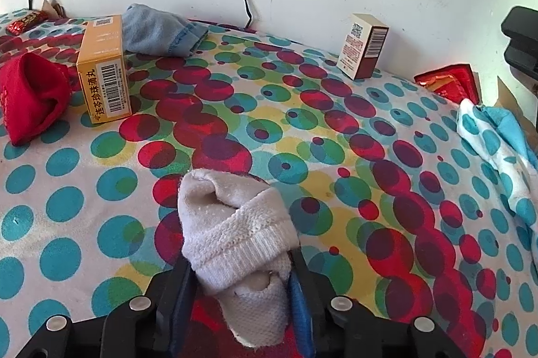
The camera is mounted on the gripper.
From this photo, how wide is the white rolled sock? (in centimeters) Number only.
3.5

Now determine: the white rolled sock or the yellow box, which is farther from the camera?
yellow box

